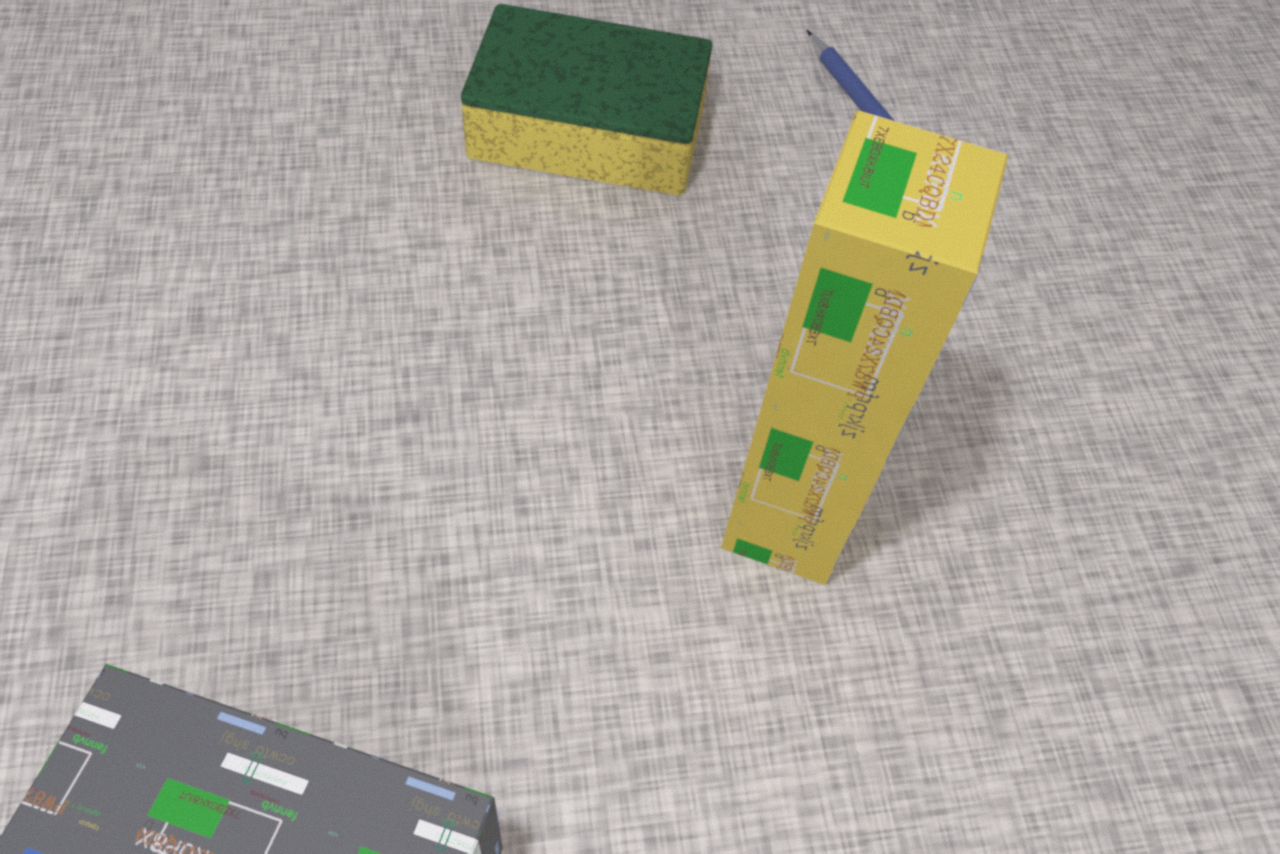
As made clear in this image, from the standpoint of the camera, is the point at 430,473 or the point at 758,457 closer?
the point at 758,457

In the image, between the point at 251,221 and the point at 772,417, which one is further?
the point at 251,221

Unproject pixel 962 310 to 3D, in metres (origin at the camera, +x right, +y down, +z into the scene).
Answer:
(0.153, -0.055, 0.529)

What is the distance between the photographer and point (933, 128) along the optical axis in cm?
59.6

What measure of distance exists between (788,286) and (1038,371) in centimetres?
12.1

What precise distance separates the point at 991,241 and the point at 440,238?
0.271 meters

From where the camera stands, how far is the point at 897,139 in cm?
31.0

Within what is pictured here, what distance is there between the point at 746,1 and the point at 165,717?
0.498 metres

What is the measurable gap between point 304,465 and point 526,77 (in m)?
0.216

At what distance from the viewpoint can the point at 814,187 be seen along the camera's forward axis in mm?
566

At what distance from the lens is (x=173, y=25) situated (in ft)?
1.967

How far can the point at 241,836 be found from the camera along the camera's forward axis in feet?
1.037

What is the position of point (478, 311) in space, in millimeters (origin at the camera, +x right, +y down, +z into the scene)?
(-74, -53, 510)

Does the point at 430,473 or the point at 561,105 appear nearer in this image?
the point at 430,473

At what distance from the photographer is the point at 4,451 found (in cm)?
45.5

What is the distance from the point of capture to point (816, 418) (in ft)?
1.179

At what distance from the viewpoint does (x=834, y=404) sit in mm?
350
